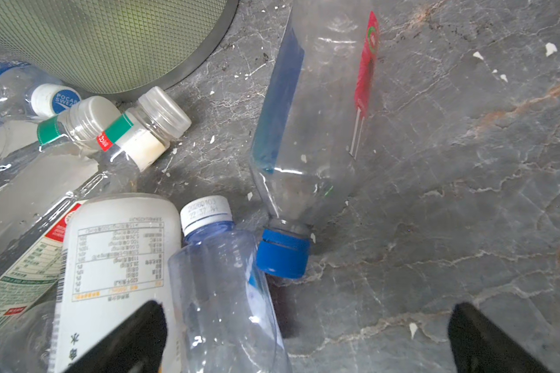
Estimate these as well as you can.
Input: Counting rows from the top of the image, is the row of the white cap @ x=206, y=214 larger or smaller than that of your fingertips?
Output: smaller
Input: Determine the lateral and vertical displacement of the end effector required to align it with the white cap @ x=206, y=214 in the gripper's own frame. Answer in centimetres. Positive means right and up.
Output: -6.3, -3.2
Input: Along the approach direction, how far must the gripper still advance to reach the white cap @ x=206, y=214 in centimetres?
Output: 8.8
